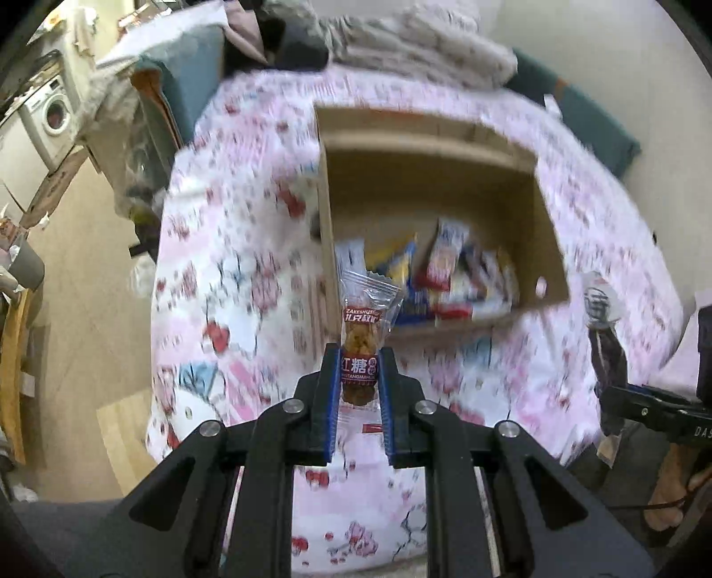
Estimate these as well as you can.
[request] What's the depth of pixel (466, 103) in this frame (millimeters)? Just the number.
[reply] 679
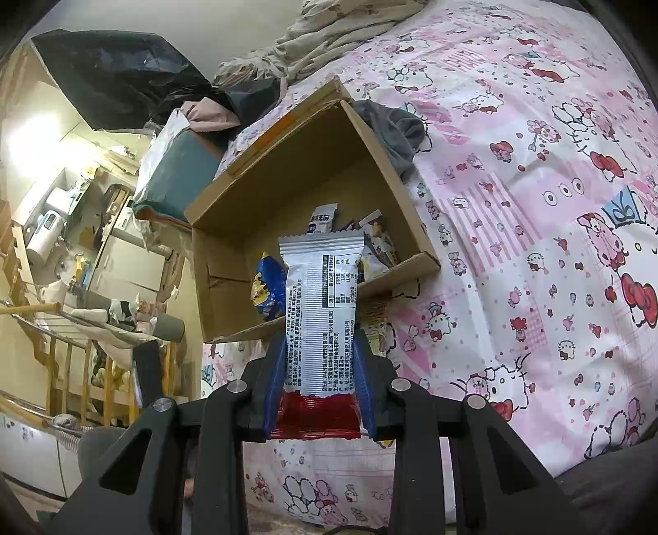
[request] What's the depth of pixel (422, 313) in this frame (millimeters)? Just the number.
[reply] 237
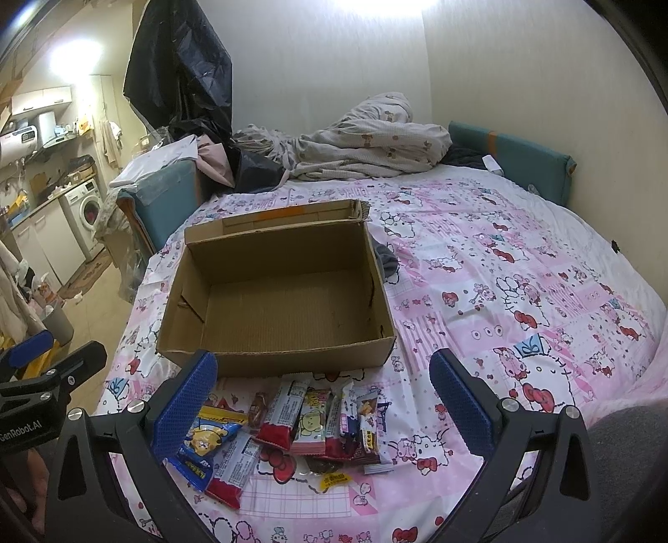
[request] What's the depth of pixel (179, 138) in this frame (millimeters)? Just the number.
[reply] 967
